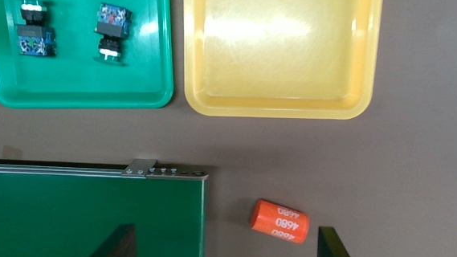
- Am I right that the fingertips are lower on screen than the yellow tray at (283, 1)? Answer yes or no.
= Yes
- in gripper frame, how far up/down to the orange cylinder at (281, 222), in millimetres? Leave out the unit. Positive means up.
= -127
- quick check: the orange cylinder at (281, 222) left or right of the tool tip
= right
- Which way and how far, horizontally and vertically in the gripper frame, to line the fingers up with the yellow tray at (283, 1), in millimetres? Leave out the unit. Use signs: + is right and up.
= (60, 196)
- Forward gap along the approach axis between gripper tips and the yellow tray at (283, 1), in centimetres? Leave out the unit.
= 29.9
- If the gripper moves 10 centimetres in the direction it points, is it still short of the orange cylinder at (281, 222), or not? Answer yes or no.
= Yes
